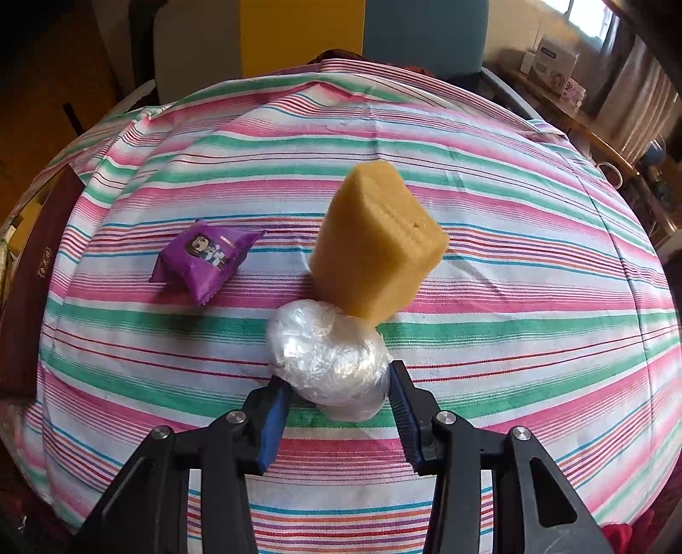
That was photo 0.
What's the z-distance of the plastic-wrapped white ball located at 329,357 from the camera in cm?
9.8 centimeters
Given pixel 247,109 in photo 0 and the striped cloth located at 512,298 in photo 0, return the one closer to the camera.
The striped cloth located at 512,298 in photo 0
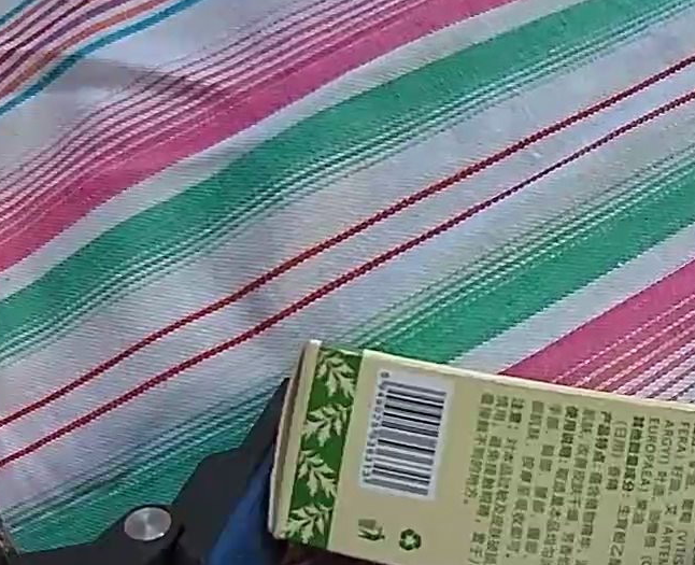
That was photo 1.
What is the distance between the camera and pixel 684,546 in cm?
8.4 centimeters
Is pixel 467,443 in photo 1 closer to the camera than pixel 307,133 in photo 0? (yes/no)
Yes
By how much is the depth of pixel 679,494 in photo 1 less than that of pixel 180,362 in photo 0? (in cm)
4.0 centimeters
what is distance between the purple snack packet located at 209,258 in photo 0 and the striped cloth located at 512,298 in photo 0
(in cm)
18.9 centimeters
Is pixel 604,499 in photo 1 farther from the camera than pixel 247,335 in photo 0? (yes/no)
No
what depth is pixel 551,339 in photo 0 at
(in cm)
13.9 centimeters
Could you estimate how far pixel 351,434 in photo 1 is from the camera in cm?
9.8 centimeters
